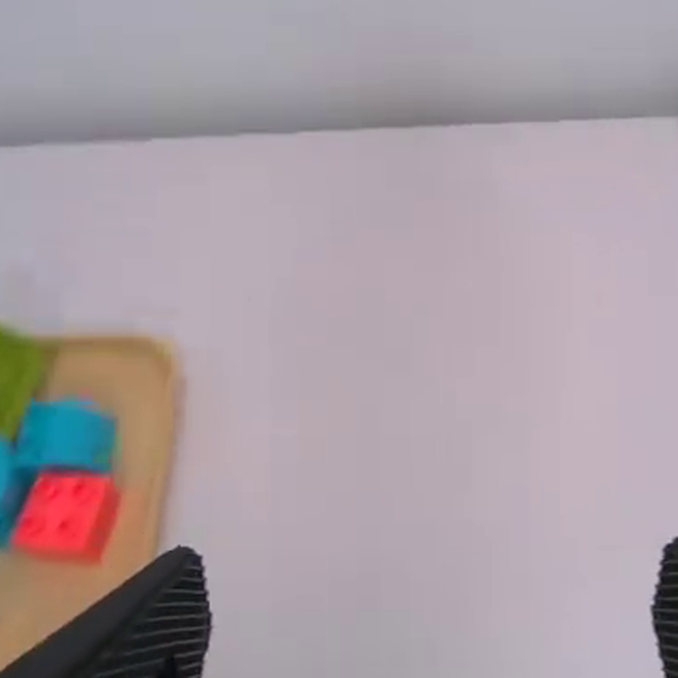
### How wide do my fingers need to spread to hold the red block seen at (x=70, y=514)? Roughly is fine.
Somewhere near 4 centimeters.

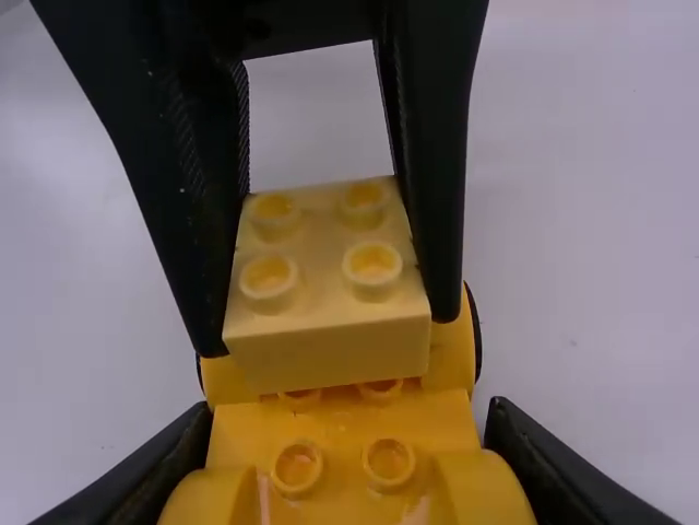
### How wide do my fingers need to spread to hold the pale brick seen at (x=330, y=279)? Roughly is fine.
Somewhere near 3 centimeters.

